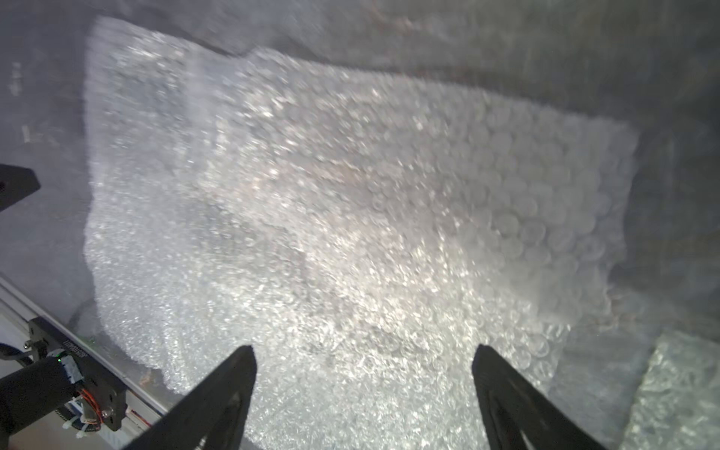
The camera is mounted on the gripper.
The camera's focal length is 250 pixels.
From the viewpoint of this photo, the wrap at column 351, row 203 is 6in away.
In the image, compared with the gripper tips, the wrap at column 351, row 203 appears higher.
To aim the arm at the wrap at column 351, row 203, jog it 0in to the left and 1in up.
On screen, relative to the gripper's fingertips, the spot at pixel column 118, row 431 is lower.
